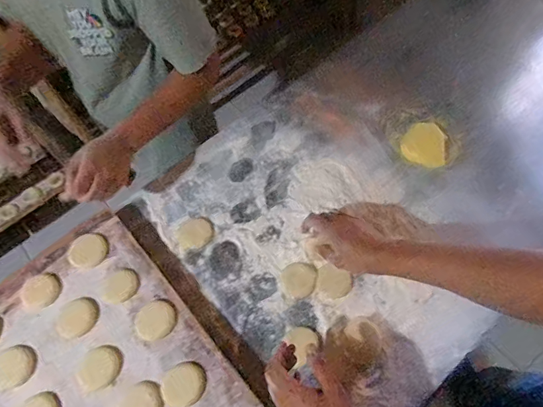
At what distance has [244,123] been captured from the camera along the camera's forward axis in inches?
35.45

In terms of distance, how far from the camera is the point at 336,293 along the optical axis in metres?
0.691

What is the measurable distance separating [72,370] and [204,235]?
1.010 feet

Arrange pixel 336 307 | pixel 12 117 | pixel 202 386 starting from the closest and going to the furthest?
1. pixel 202 386
2. pixel 336 307
3. pixel 12 117

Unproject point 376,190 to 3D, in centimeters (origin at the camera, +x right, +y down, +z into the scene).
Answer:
(21.1, -2.6, 77.7)

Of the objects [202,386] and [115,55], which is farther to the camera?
[115,55]

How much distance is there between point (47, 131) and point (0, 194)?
1.175ft

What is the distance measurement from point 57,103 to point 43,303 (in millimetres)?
1040

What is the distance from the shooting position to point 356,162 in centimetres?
81.7

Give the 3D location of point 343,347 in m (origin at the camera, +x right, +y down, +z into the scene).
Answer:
(0.120, 0.239, 0.644)

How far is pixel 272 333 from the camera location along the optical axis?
0.680 meters

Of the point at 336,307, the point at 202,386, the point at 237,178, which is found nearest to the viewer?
the point at 202,386

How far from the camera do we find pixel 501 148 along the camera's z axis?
781 mm

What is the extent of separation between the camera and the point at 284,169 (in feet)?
2.717

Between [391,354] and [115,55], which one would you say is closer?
[391,354]

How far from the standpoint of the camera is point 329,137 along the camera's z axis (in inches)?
33.74

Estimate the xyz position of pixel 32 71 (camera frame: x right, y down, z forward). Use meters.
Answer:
(-0.818, -0.453, 1.403)

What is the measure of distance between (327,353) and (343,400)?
5.90 inches

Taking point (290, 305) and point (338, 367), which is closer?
point (338, 367)

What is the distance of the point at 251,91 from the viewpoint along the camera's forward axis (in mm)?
944

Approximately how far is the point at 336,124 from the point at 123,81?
449mm

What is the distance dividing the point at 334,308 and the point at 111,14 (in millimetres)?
627

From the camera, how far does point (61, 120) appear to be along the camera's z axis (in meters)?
1.528
